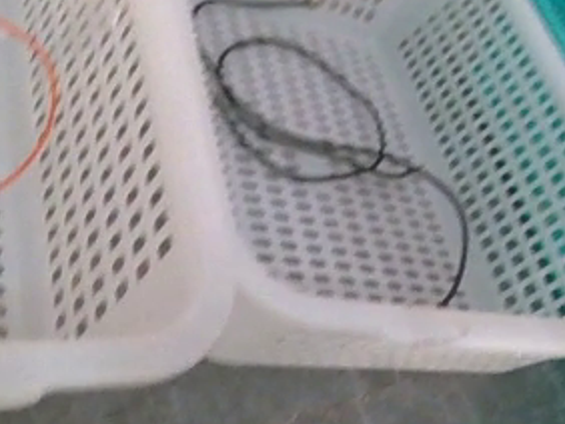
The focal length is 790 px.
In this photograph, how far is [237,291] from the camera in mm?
253

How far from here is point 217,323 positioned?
0.767 feet

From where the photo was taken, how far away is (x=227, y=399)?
0.35 meters

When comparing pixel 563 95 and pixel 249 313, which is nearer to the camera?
pixel 249 313

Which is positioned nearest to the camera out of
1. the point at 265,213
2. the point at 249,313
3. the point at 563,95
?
the point at 249,313

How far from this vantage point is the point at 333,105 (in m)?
0.51

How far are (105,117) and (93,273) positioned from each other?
6.4 cm

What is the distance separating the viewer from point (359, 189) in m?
0.47

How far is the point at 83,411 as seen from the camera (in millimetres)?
315

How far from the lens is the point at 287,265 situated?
40.7 cm

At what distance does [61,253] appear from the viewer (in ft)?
1.04

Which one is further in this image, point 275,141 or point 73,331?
point 275,141

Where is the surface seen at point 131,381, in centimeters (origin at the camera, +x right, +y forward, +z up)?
(-4.0, 21.2, -4.5)

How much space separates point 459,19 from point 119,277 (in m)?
0.35

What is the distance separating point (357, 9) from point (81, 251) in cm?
33.7

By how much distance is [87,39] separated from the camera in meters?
0.34

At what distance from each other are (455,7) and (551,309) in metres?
0.23

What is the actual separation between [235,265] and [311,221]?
0.19 meters

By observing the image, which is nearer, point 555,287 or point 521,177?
point 555,287

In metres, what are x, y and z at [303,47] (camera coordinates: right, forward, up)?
(0.015, 0.537, 0.112)

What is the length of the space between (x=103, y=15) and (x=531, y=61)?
10.80 inches

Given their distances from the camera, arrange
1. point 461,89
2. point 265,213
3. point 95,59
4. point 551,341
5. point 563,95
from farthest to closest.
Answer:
point 461,89, point 563,95, point 265,213, point 95,59, point 551,341

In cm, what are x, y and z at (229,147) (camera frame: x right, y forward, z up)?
(-2.9, 44.0, 3.6)
